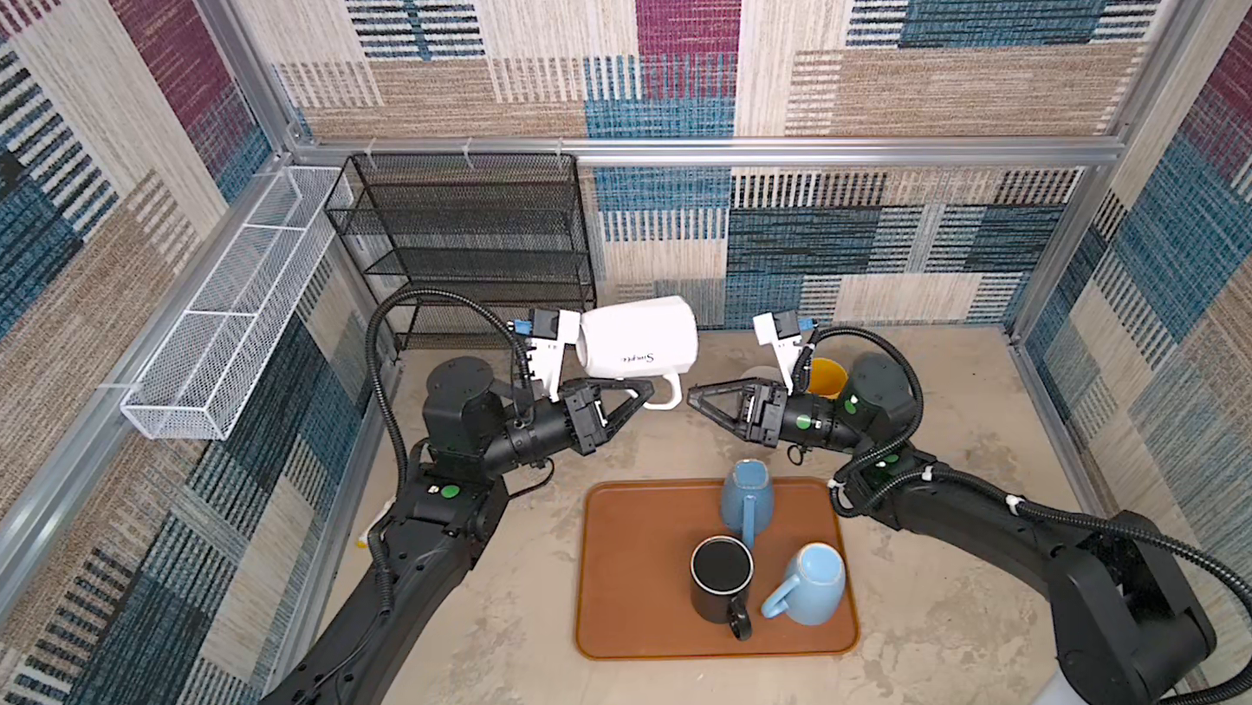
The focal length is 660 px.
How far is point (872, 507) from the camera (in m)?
0.669
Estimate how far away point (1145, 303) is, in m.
0.939
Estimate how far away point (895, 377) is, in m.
0.644
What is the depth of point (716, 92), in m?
0.918
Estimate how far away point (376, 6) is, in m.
0.817
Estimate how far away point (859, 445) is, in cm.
66.8
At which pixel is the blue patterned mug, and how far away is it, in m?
(749, 502), 0.911 m
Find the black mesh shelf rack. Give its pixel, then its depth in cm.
(398, 217), 106.7 cm
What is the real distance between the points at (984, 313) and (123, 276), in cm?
129.2
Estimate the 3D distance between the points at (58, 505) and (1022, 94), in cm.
120.7
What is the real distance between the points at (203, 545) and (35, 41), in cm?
53.4
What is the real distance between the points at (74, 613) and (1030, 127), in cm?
128.9
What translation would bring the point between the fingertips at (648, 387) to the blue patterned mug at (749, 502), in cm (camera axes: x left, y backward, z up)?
-12.9, -21.0, -15.6
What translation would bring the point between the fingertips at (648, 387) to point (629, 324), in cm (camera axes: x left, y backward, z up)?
1.8, 2.6, 6.4
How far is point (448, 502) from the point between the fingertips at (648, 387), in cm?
23.6
